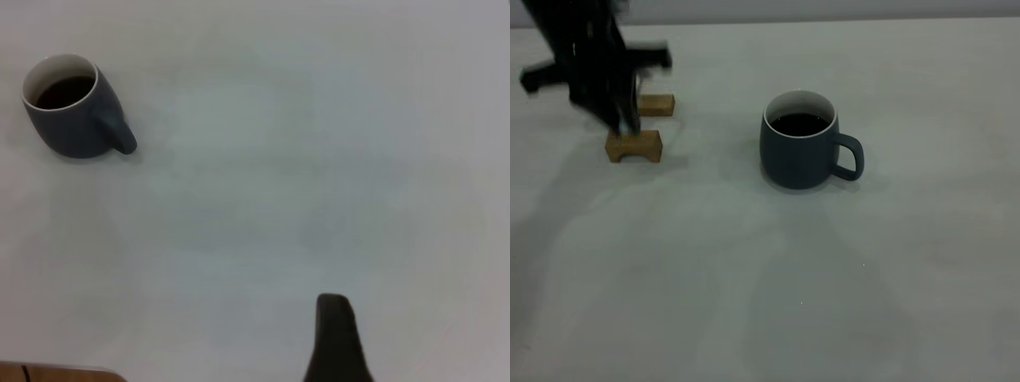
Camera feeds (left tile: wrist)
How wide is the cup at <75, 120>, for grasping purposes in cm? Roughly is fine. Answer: roughly 9 cm
